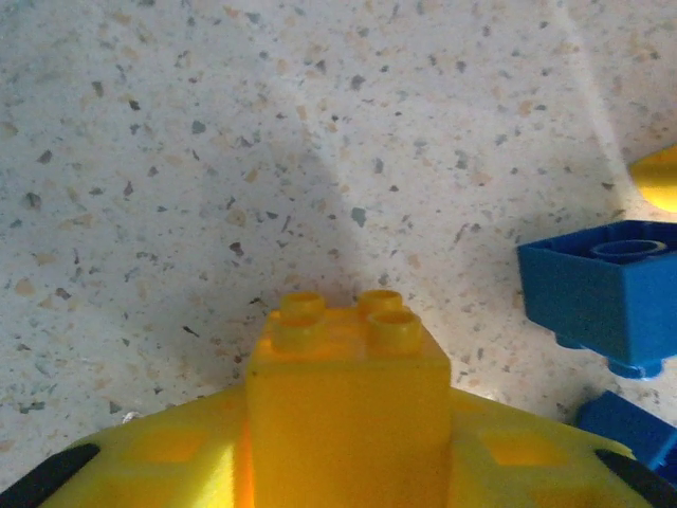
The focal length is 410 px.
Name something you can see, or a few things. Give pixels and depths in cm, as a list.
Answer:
- speckled table [212, 159]: 8.6 cm
- yellow brick [347, 413]: 6.7 cm
- blue brick [603, 288]: 7.6 cm

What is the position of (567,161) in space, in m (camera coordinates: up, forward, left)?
(0.022, 0.099, -0.055)

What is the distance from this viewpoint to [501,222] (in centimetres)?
9.8

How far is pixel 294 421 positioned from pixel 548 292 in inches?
2.45

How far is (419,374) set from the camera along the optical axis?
67 millimetres

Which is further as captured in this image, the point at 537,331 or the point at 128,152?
the point at 537,331

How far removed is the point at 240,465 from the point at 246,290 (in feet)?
0.117

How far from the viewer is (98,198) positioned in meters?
0.084

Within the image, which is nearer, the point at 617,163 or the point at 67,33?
the point at 67,33

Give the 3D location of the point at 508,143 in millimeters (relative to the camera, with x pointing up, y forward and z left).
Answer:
(26, 96, -40)

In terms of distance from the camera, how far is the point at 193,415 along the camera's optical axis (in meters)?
0.073

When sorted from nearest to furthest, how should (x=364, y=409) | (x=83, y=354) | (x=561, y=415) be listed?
(x=364, y=409) → (x=83, y=354) → (x=561, y=415)

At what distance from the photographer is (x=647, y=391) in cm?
11.2

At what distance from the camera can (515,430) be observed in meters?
0.069

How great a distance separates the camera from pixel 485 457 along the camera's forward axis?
60mm

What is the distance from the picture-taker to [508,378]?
0.343ft

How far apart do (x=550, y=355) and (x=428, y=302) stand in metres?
0.037

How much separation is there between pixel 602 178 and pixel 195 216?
3.83 inches
